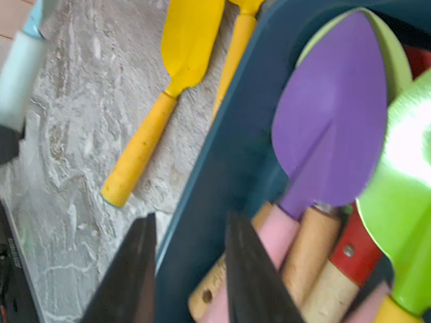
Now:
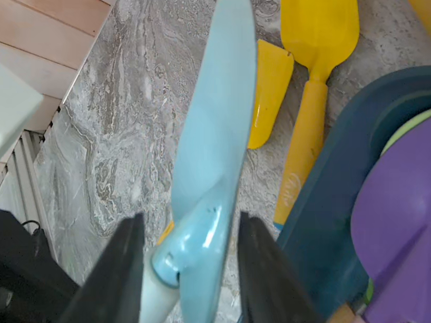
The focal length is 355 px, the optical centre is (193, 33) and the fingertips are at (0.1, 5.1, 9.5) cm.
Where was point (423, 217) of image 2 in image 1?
[330, 114]
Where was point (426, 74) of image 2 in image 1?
out of view
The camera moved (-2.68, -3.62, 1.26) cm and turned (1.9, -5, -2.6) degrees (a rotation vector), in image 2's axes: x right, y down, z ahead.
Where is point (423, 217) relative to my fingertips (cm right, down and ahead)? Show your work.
In image 1: (330, 114)
Lens distortion: small
Without the rotation = (330, 114) rotated by (-1.9, 5, 2.6) degrees = (364, 137)
Shift in y = 137 - 217 = -80 px
Pixels from centre = 137 - 33 = 104 px
Depth = (focal length * move down - pixels from centre * move ahead) / shift = (355 * (-3.62) - 104 * 1.26) / (-80) = (-1285.1 - 131.04) / (-80) = -1416.14 / (-80) = 17.7 cm
Right of the camera: about 11.5 cm
Down from the camera: about 8.6 cm
From the fingertips = (right, down, depth) - fingertips = (11.5, 8.6, 17.7) - (0.1, 5.1, 9.5) = (11.4, 3.5, 8.2) cm
If I closed now, would that point be between the fingertips? no
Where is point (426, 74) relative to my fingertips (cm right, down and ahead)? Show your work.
In image 1: out of view, so can't triangulate
Depth: about 17.9 cm
Right of the camera: about 11.8 cm
Down from the camera: about 1.9 cm
From the fingertips = (right, down, depth) - fingertips = (11.8, 1.9, 17.9) - (0.1, 5.1, 9.5) = (11.7, -3.2, 8.4) cm
If I closed now, would that point be between the fingertips? no
